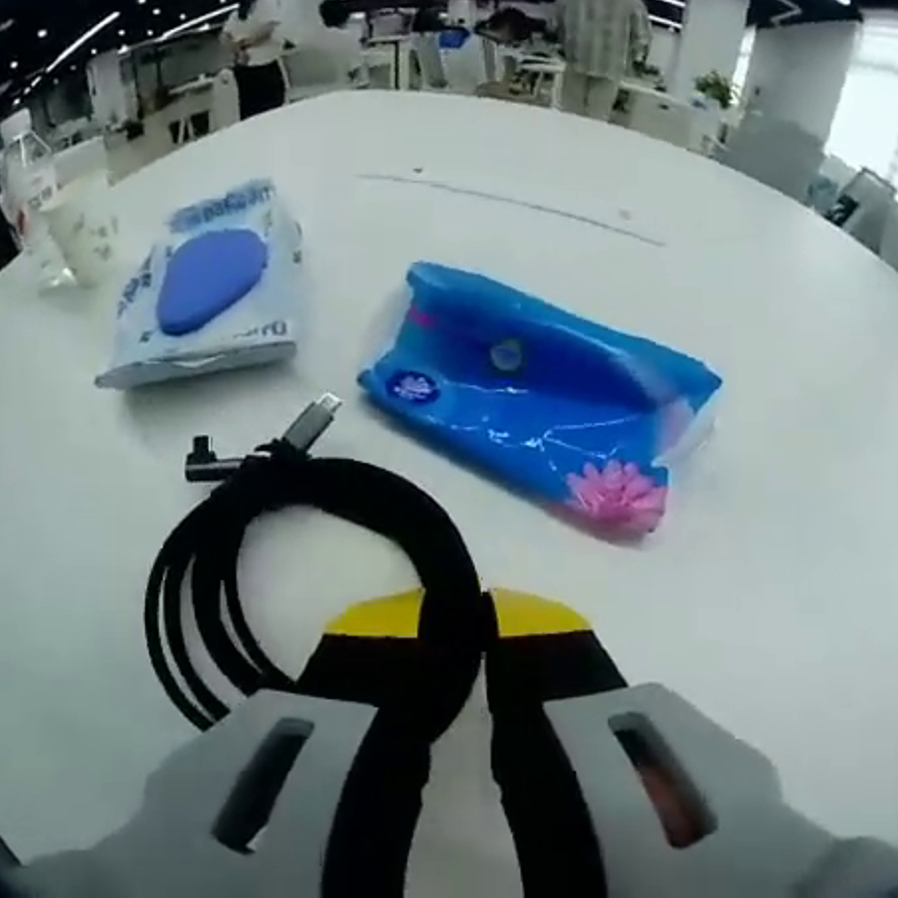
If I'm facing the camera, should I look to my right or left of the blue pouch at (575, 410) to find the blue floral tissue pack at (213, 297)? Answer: right
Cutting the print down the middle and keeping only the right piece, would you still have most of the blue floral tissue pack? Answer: no
